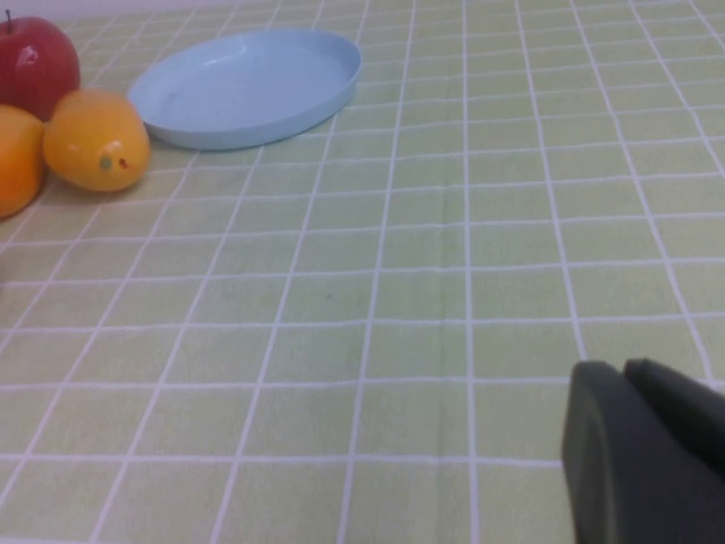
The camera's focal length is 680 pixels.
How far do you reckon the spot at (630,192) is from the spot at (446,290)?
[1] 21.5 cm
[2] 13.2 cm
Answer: [2]
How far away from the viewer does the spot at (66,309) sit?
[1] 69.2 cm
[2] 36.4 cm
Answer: [2]
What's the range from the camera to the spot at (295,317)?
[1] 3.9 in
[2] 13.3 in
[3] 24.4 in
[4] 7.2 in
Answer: [2]
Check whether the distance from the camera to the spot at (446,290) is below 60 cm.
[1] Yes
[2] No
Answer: [1]
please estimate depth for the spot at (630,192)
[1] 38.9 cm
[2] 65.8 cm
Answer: [1]
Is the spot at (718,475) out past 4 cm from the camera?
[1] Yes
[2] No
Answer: [1]
